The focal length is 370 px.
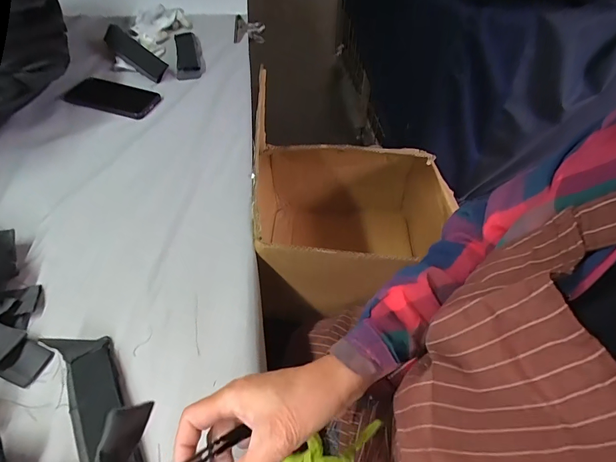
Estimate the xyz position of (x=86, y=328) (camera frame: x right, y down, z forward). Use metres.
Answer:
(-0.258, 0.113, 0.436)

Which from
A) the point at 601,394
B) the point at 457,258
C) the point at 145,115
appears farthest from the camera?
the point at 145,115

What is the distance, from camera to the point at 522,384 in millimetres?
196

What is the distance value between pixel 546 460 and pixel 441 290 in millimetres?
164

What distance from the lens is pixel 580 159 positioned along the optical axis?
0.231 metres

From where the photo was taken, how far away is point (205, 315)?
45.2 cm

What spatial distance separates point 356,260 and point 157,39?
0.681 metres

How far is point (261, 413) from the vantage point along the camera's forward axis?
9.98 inches

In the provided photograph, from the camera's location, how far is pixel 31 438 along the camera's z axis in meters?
0.363

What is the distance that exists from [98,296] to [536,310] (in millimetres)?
471

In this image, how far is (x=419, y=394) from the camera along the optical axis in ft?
0.733

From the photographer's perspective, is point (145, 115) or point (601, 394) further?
point (145, 115)

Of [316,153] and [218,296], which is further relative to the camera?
[316,153]

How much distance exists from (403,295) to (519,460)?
14.8 cm

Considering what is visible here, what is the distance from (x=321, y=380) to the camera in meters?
0.262

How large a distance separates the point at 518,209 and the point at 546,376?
6.30 inches

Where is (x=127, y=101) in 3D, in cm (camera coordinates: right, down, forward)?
(-32.9, -23.8, 68.6)

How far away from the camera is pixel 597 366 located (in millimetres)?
165

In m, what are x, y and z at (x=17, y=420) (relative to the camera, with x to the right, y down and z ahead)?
(-0.289, 0.188, 0.373)

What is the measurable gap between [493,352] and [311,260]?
0.302 metres

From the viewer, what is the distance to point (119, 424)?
0.253m

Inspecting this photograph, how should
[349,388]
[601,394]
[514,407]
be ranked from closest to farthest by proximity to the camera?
[601,394] → [514,407] → [349,388]

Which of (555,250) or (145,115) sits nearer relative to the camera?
(555,250)
